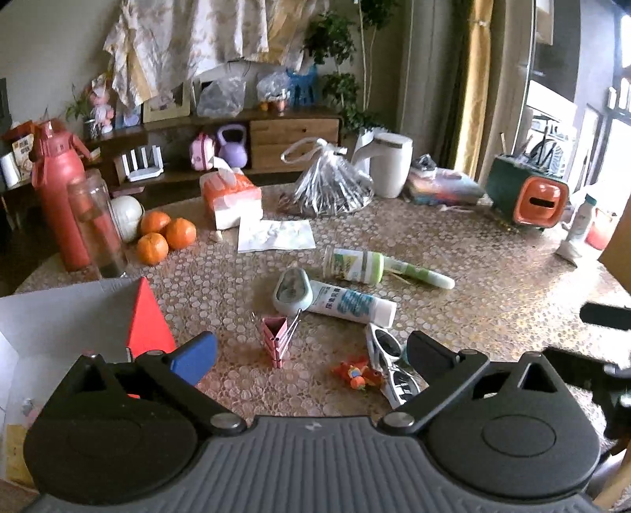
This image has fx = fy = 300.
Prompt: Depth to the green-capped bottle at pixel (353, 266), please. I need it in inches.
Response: 16 inches

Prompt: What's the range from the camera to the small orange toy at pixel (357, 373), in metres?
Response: 0.29 metres

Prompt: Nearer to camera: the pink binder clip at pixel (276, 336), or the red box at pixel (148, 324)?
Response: the red box

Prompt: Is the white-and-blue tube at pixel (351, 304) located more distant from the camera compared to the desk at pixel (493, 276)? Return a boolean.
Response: false

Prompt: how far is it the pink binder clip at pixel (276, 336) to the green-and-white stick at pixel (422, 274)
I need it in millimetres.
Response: 237 millimetres

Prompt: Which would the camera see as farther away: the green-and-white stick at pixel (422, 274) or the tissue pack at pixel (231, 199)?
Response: the tissue pack

